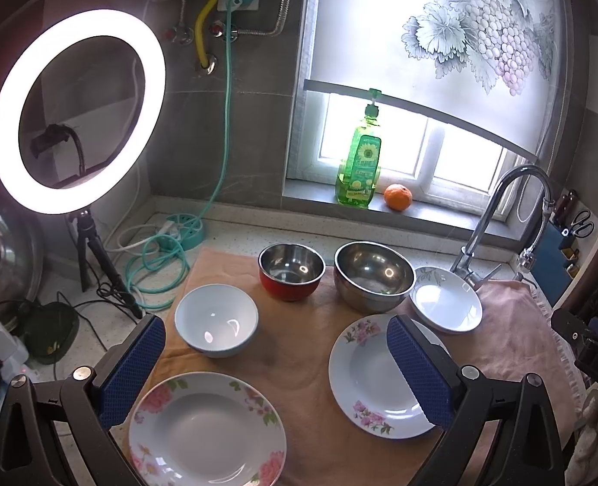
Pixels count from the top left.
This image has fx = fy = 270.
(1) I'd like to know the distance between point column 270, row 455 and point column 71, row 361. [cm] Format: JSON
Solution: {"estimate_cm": 34.4}
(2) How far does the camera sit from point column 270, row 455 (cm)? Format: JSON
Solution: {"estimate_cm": 22.2}
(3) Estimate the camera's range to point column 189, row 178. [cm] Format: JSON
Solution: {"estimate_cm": 60.6}
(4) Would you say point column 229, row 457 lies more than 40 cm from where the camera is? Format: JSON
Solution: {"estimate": false}
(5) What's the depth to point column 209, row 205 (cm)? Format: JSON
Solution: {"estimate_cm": 64.5}
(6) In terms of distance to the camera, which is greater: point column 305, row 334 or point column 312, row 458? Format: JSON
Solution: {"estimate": "point column 305, row 334"}
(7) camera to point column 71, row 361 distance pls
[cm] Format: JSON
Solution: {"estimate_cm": 27.9}
